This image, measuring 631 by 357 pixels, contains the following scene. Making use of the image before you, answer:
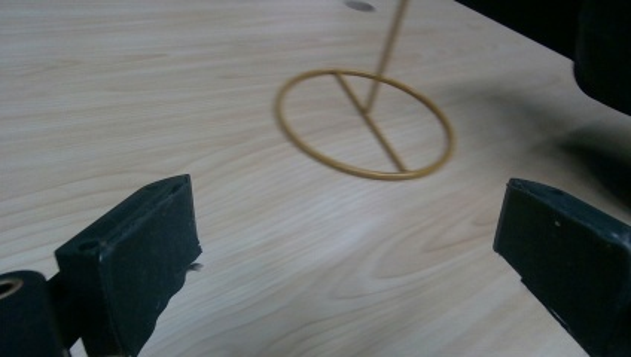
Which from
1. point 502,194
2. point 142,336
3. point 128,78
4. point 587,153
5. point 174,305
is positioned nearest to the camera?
point 142,336

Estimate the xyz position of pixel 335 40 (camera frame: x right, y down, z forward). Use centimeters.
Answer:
(2.5, -17.2, 40.2)

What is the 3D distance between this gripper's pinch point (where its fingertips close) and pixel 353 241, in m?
0.09

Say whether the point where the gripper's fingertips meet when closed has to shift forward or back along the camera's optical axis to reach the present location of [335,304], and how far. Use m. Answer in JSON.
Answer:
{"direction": "forward", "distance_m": 0.052}

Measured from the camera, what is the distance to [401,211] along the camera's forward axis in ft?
0.71

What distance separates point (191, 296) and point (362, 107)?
0.21 m

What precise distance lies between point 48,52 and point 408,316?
357 mm

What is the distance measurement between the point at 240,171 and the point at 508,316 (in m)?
0.18

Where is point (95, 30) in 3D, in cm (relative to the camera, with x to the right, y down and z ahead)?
(-22.3, -15.1, 32.5)

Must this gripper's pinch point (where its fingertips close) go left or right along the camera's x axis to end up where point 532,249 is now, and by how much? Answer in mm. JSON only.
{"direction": "right", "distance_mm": 45}

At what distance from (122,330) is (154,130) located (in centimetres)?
20.3

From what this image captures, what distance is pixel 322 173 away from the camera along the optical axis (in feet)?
0.76

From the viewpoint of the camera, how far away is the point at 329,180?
227mm

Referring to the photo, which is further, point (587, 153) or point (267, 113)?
point (587, 153)

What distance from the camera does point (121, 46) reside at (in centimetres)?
31.0

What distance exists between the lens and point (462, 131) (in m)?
0.30

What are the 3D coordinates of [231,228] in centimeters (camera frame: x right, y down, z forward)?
(-4.9, 2.9, 18.8)

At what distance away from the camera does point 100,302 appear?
5.8cm

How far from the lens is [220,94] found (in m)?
0.28

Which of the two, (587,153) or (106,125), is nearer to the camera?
(106,125)

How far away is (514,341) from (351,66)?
292 mm

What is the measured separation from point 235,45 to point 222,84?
84 millimetres

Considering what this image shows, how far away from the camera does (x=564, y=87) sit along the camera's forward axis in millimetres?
418

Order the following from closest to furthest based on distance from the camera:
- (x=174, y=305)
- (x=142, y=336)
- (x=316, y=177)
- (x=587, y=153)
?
(x=142, y=336)
(x=174, y=305)
(x=316, y=177)
(x=587, y=153)

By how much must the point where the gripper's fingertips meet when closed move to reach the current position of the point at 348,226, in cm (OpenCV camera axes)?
(1.1, 2.2, 8.8)

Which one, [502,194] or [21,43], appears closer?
[502,194]

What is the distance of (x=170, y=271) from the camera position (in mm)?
78
